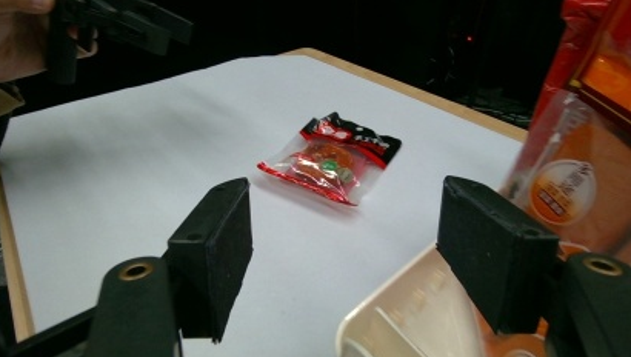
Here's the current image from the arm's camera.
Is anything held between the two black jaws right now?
No, the jaws are open with nothing gripped between them.
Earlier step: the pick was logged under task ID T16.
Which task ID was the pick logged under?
T16
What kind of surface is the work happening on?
A white tabletop with a light wood-coloured edge.
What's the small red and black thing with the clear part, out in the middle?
It's a small sealed plastic packet, probably a snack.
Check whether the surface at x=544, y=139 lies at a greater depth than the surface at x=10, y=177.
No.
